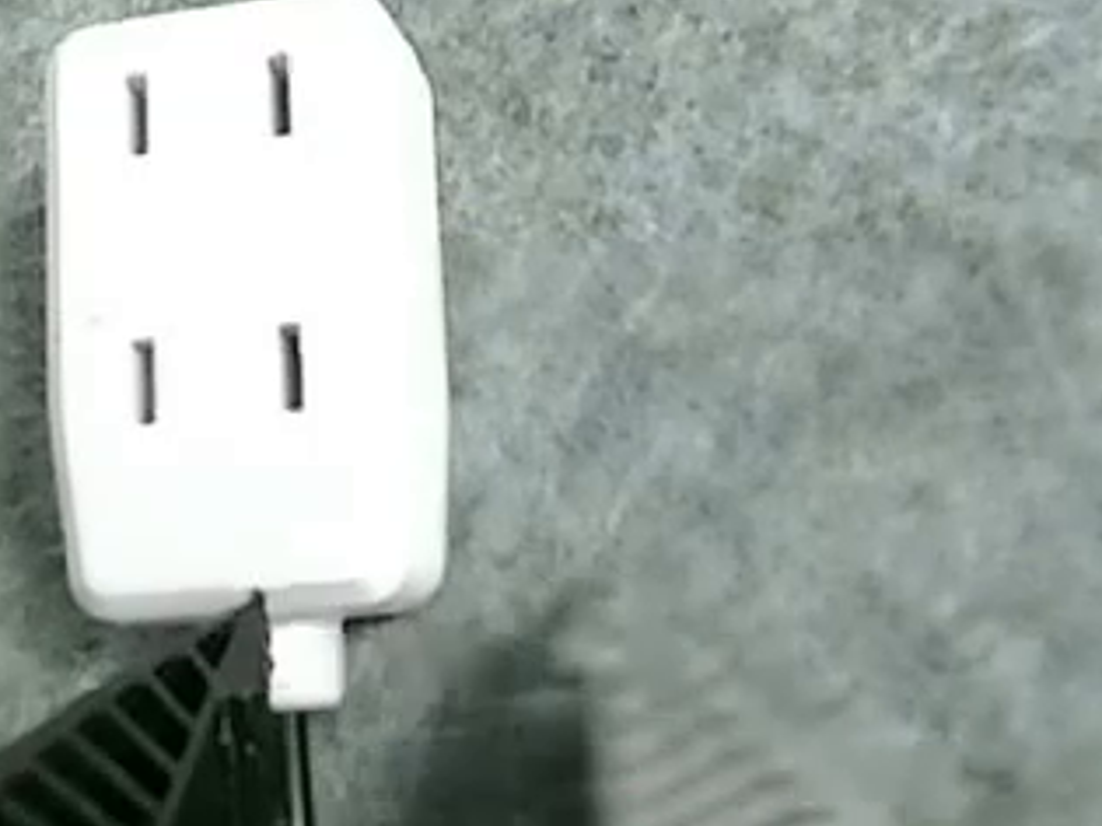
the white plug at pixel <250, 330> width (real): 31 millimetres
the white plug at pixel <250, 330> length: 46 millimetres
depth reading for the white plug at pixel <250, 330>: 120 millimetres
